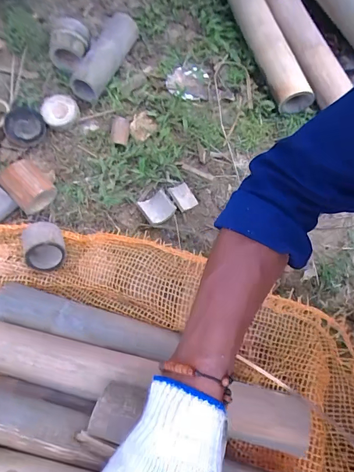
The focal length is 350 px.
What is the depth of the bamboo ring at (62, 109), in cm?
66.8
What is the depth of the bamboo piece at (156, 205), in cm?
58.2
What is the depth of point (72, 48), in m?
0.654
